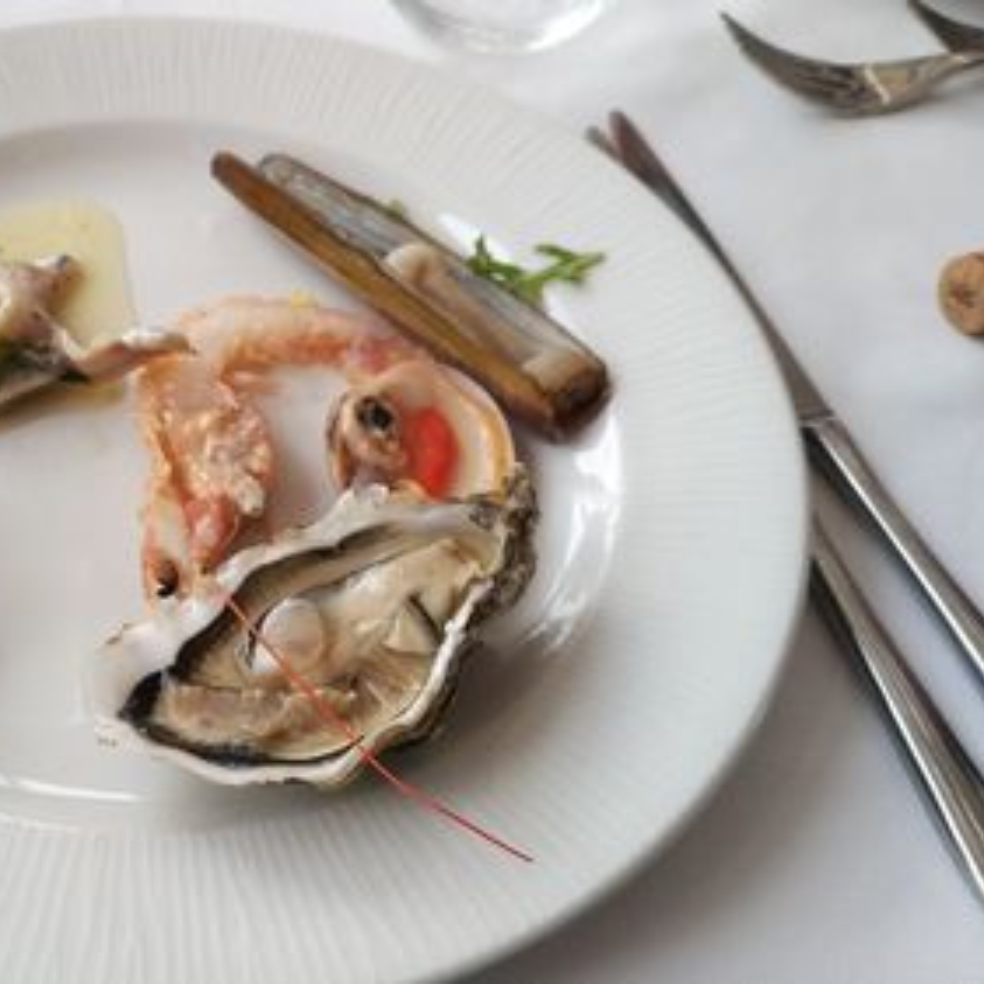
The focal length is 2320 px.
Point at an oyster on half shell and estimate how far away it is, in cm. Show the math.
Location: (327, 632)
Edges: (117, 740), (534, 523)
Apparent span = √((534 − 117)² + (740 − 523)²) = 470 px
Real span ≈ 9.2 cm
Depth = focal length × real span ÷ apparent span = 2320 × 9.2 ÷ 470 = 45.4 cm
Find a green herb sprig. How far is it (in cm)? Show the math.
Location: (534, 278)
Edges: (470, 267), (600, 260)
Apparent span = √((600 − 470)² + (267 − 260)²) = 130 px
Real span ≈ 3.0 cm
Depth = focal length × real span ÷ apparent span = 2320 × 3.0 ÷ 130 = 53.5 cm
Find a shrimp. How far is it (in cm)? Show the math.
Location: (229, 421)
Edges: (141, 576), (313, 306)
Apparent span = √((313 − 141)² + (576 − 306)²) = 320 px
Real span ≈ 7.2 cm
Depth = focal length × real span ÷ apparent span = 2320 × 7.2 ÷ 320 = 52.2 cm
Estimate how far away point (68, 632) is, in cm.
48.6
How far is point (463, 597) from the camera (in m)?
0.458
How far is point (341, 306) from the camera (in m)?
0.553
